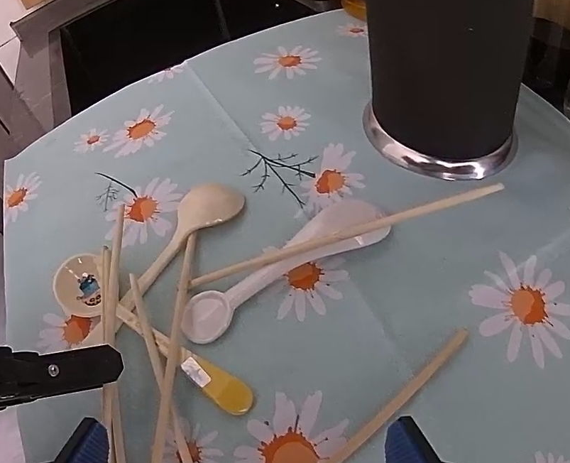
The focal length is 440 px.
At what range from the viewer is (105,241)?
29.5 cm

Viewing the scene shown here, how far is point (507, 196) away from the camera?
0.265 meters

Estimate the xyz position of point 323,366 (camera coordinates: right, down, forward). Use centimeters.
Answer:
(2.0, 6.8, 21.4)

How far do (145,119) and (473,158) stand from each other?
11.12 inches

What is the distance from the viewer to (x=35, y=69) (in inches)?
21.99

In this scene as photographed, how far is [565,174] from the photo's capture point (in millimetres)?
271

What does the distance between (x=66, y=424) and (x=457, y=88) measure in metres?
0.303

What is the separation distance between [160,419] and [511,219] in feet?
0.791

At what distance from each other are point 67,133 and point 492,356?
0.417 m

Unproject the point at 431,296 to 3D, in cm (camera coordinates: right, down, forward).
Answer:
(8.1, 3.3, 22.9)

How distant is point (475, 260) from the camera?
0.783 ft

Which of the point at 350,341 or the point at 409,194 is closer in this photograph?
the point at 350,341

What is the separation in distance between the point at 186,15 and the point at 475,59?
70.0cm

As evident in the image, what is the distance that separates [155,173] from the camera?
33.0 cm

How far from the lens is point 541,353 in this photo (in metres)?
0.198

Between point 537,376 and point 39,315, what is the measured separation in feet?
1.028

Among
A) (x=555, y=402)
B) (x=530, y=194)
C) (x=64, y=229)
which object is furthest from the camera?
(x=64, y=229)

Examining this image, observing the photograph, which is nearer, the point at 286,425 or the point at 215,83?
the point at 286,425

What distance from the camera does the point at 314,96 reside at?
0.358 m

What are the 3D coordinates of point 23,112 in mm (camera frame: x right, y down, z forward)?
(-323, -167, 472)

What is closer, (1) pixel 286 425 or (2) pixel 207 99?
(1) pixel 286 425

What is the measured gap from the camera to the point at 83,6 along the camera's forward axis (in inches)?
27.66

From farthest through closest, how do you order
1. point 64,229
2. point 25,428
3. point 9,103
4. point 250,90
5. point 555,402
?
point 9,103
point 250,90
point 64,229
point 25,428
point 555,402
